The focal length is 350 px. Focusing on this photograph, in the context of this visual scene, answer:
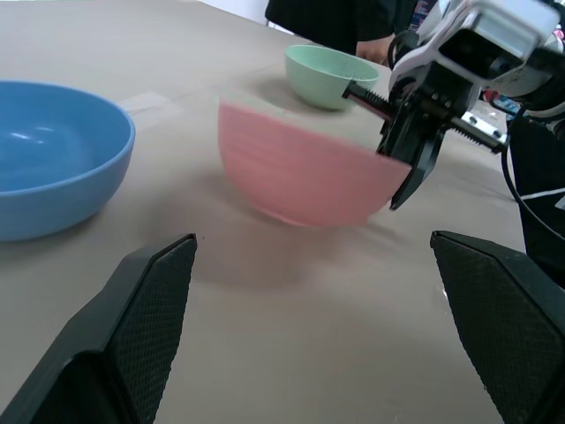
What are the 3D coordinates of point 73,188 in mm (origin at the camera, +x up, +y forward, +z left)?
(13, 179, 108)

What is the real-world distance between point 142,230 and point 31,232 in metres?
0.06

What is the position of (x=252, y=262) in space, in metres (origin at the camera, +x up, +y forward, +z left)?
(-0.032, 0.231, 0.020)

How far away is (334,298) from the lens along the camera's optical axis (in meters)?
0.22

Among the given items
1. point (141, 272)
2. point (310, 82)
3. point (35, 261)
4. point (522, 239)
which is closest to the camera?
point (141, 272)

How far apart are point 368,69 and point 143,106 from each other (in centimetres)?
29.9

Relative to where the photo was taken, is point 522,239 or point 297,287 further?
point 522,239

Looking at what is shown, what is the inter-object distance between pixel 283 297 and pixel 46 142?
209 mm

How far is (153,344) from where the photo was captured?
0.07 metres

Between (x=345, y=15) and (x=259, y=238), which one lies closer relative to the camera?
(x=259, y=238)

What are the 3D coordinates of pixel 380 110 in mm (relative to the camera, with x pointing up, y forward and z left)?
(82, 277, -78)

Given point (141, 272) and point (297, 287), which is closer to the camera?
point (141, 272)

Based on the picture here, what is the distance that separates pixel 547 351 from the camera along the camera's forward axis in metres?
0.06

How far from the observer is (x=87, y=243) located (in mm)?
214

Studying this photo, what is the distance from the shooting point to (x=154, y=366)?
7.1 centimetres

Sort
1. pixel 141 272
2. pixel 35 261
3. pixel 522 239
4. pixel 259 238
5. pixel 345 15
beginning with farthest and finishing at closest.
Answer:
pixel 345 15
pixel 522 239
pixel 259 238
pixel 35 261
pixel 141 272

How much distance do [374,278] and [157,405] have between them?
195mm

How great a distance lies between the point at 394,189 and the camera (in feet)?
0.69

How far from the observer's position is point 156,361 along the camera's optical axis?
0.07 meters

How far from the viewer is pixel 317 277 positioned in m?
0.23

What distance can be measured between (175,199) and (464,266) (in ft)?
0.71

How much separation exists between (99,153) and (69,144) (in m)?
0.03

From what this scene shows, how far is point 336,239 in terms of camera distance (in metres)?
0.27
